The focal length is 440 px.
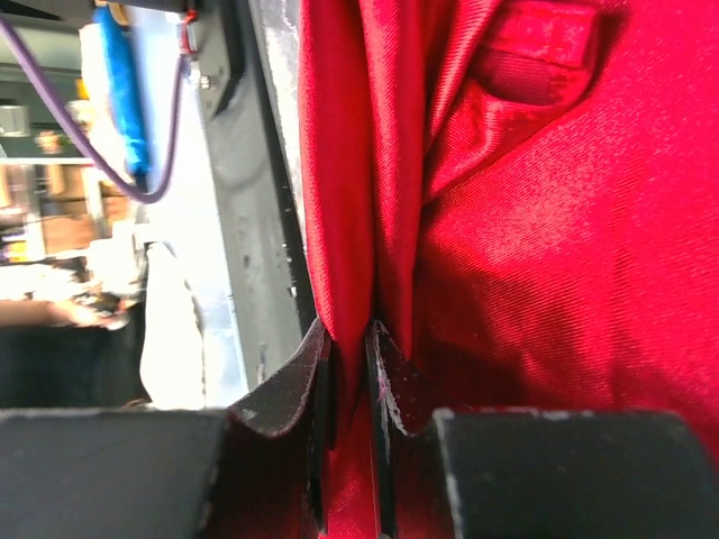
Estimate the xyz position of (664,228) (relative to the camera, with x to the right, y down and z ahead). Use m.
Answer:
(0.055, -0.007, 0.077)

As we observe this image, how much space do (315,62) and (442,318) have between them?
79mm

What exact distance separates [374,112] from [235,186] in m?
0.195

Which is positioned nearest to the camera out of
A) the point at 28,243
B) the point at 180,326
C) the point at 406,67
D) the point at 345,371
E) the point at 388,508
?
the point at 388,508

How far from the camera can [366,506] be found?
136 millimetres

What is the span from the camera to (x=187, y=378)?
509 millimetres

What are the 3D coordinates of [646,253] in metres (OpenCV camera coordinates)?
(0.053, -0.003, 0.080)

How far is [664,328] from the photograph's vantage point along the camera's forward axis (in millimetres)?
79

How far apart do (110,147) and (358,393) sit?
750 mm

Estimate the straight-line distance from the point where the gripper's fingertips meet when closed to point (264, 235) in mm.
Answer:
130

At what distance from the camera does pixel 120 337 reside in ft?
3.111

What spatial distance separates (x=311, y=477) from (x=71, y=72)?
5.956m

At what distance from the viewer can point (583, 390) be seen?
0.095 metres

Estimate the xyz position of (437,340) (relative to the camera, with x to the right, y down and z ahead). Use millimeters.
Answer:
(24, 21, 132)

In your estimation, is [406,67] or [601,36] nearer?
[601,36]

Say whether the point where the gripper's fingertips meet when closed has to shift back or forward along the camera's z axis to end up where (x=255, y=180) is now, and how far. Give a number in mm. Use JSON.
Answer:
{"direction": "forward", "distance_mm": 112}

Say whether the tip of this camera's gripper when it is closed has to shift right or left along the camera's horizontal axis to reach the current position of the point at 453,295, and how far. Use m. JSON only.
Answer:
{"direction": "right", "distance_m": 0.029}

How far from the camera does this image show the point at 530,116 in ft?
0.313

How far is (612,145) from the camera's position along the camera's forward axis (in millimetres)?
83

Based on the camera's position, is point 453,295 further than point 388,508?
Yes

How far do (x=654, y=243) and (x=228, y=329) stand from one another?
12.70 inches

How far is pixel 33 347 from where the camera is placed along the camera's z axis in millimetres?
869

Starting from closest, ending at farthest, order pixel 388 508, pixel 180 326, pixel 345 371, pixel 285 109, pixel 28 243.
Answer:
1. pixel 388 508
2. pixel 345 371
3. pixel 285 109
4. pixel 180 326
5. pixel 28 243

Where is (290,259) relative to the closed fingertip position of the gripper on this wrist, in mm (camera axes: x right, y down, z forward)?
(-34, -26, 85)

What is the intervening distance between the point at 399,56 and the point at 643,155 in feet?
0.191

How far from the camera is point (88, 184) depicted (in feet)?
8.758

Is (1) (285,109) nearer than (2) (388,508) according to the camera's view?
No
